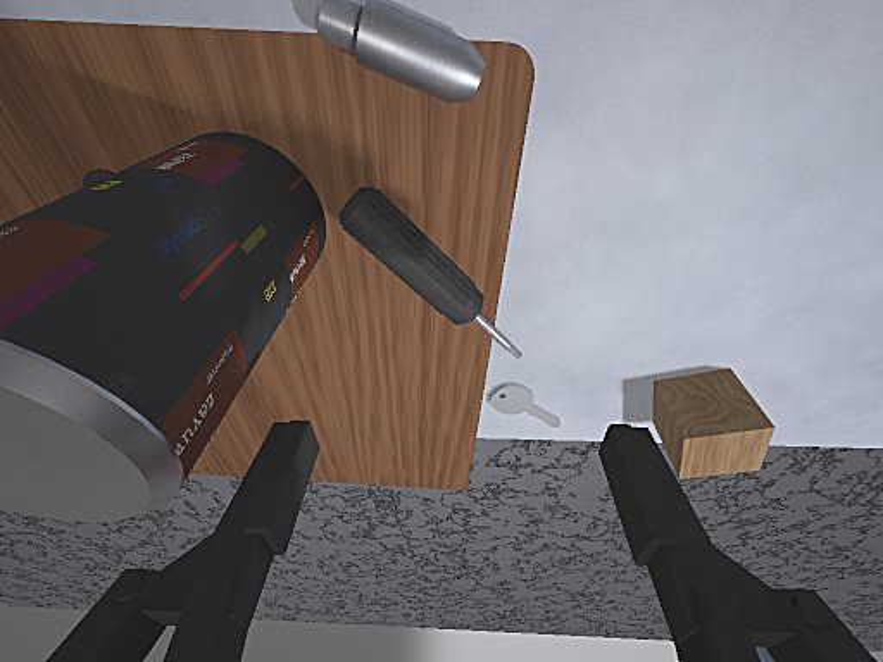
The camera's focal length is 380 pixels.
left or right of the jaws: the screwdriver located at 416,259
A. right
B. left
B
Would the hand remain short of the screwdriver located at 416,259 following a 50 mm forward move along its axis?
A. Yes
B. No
A
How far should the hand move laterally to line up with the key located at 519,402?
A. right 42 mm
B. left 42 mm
A
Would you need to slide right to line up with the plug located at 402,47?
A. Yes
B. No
B
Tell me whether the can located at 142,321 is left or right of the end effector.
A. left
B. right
A
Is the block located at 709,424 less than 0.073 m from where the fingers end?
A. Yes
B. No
B
